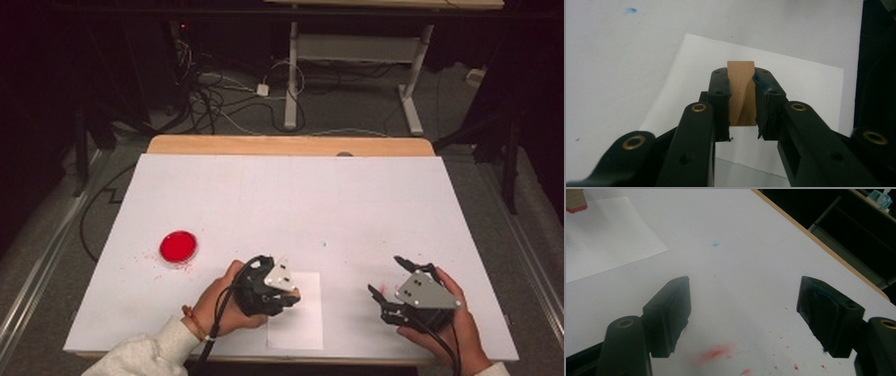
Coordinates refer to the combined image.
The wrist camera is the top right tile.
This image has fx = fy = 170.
Q: For this image, determine the depth of the wooden block at 742,93. In centimetres, please.
A: About 10.1 cm.
Q: How far is the surface at 857,38 from me, looking through this camera? In centimetres, please.
A: About 15.3 cm.
Q: How far does the surface at 792,76 lie from the point of view of this shot? In centimetres, please.
A: About 14.6 cm.
Q: How much extra depth does the surface at 586,148 have over the surface at 852,145? In centimetres, please.
A: About 7.4 cm.
Q: Tell me the distance between the camera and the surface at 794,78. In centimetres, please.
A: About 14.6 cm.
Q: What is the distance between the camera and the surface at 737,119? In centimetres, please.
A: About 10.1 cm.
Q: how far between the wooden block at 742,93 and the surface at 586,148
In centimetres, please.
A: About 13.9 cm.
Q: Give the depth of the surface at 599,83 relative to the camera. In centimetres, please.
A: About 15.5 cm.
